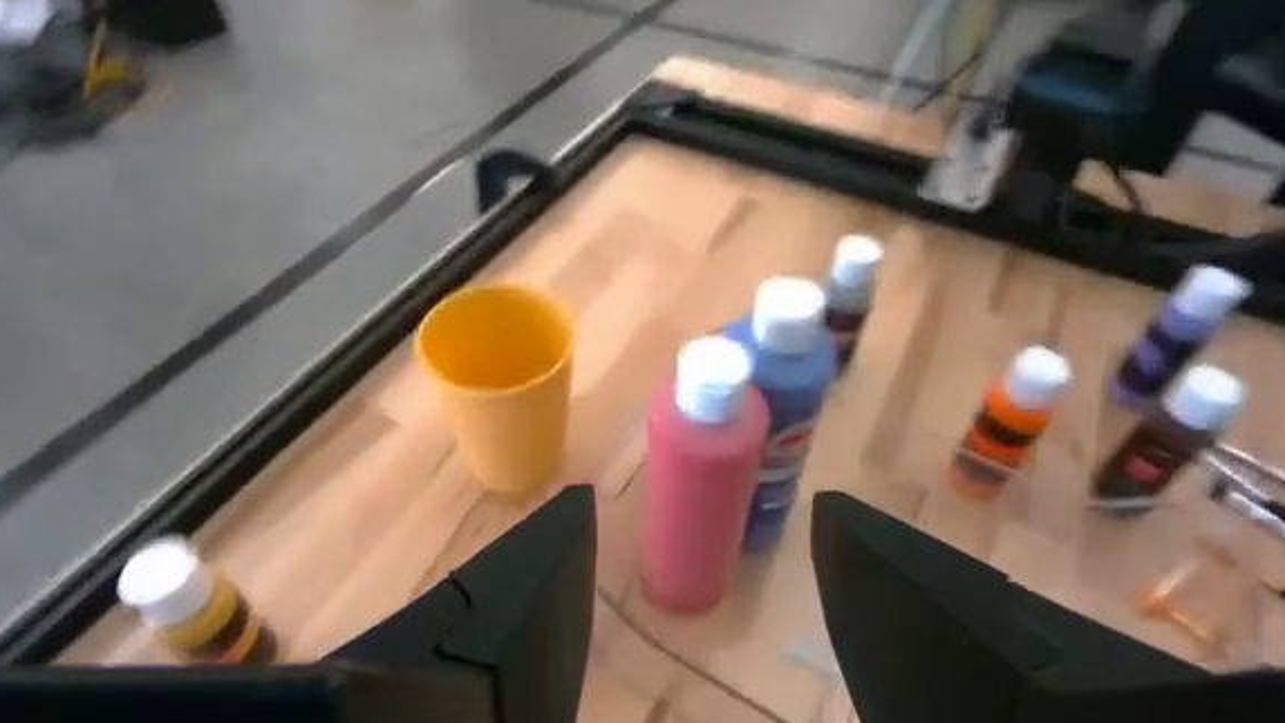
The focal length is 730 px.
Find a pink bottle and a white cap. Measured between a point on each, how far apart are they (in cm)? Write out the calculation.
Pink bottle: pixel (710, 408), depth: about 27.8 cm
White cap: pixel (164, 585), depth: about 28.3 cm
Offset in the image plane: about 22.6 cm
Depth offset = 28.3 - 27.8 = 0.5 cm
Total distance = sqrt(offset in the image plane^2 + depth offset^2) = sqrt(22.6^2 + 0.5^2) = 22.6 cm
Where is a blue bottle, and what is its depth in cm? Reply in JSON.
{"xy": [784, 336], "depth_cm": 29.9}
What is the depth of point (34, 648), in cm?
34.8
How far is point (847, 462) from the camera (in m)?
0.449
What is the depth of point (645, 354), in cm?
50.9
